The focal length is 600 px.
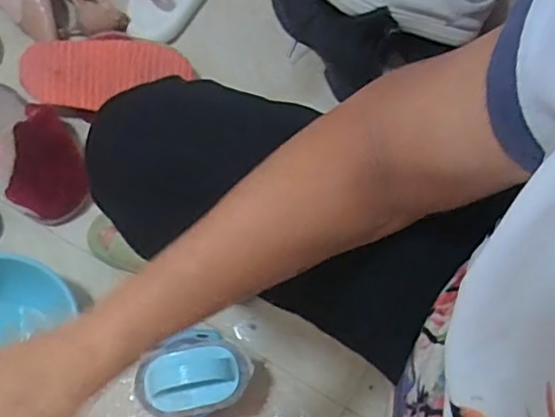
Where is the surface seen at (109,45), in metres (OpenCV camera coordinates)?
(-0.247, -0.236, 0.916)

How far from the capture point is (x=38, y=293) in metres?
0.81

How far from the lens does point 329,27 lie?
0.91 m

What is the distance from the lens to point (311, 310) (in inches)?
18.75

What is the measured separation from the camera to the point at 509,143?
281 mm

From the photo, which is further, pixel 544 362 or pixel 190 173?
pixel 190 173

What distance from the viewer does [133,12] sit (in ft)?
3.24

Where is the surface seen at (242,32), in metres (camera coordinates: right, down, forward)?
(-0.054, -0.274, 0.980)

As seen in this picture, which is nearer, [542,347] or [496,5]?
[542,347]

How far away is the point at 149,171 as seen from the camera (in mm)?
455

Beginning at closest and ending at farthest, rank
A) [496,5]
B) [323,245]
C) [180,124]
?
1. [323,245]
2. [180,124]
3. [496,5]

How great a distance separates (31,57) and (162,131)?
56.5 centimetres

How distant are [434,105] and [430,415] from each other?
194 millimetres

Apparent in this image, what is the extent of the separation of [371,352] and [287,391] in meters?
0.34

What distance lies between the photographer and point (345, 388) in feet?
2.64

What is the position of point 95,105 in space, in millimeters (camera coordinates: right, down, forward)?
(-271, -151, 922)

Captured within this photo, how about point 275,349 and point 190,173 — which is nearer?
point 190,173

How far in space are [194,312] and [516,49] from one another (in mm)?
205

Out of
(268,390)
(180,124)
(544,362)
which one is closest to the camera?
(544,362)

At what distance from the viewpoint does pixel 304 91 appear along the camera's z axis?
0.97 meters

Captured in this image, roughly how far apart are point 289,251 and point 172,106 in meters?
0.16

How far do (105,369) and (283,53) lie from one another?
773 mm

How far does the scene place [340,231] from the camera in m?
0.36
